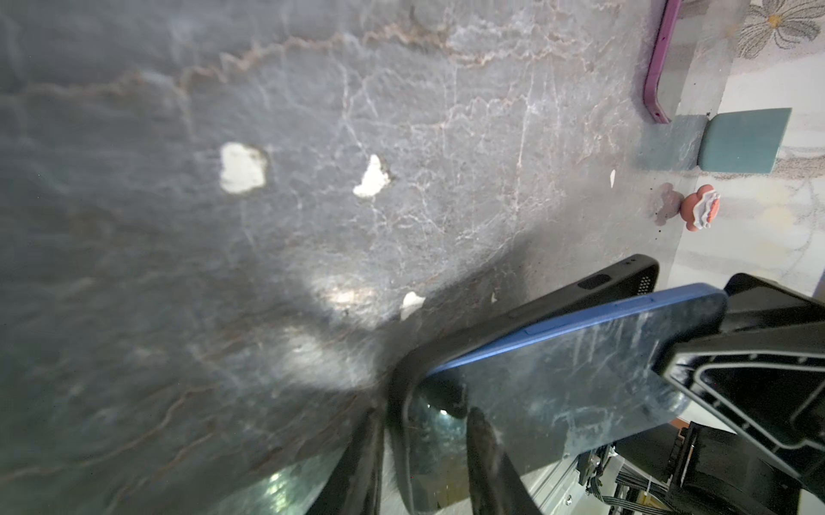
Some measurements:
aim check on the white scrap seen at (x=376, y=177), tolerance 3.5 cm
[A] No [B] Yes
=> [A]
Along the line the hand is pointing, how far ahead of the fingertips does the phone seen at (x=563, y=383) lie (cm)?
=> 1.5 cm
Which way to the phone seen at (x=563, y=383) from the tool tip, left or right?
[A] left [B] right
=> [B]
